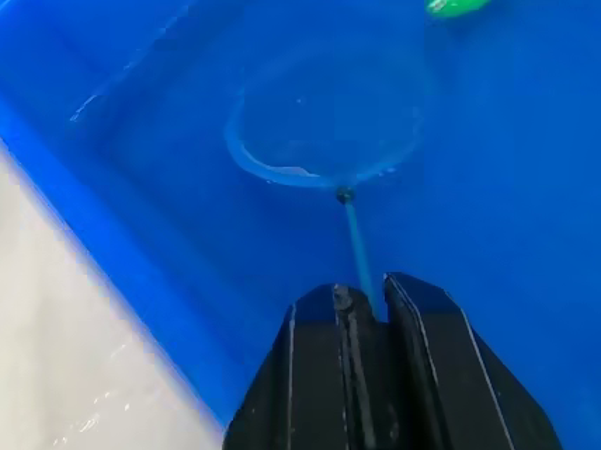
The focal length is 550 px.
What depth does the camera see the spot at (32,412) at? (Unit: centimetres) Round it. Answer in JSON.
Answer: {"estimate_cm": 23}
what's the real distance the spot at (96,237) to the spot at (32,412)
(Unit: centimetres) Round it. Answer in JSON.
Answer: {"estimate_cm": 14}
what depth is the spot at (103,79) at
(Unit: centimetres) Round it. Answer in JSON.
Answer: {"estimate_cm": 21}
Tell me the distance from the camera to the spot at (141,289). (Unit: centimetres) Round it. Answer in JSON.
Answer: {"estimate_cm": 11}
Is it the case that the spot at (475,355) lies farther from the camera than the spot at (77,108)? Answer in JSON.
Answer: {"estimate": false}
Please tell me whether the spot at (96,237) or the spot at (284,161) is farther from the camera. Answer in JSON.
Answer: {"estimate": "spot at (284,161)"}
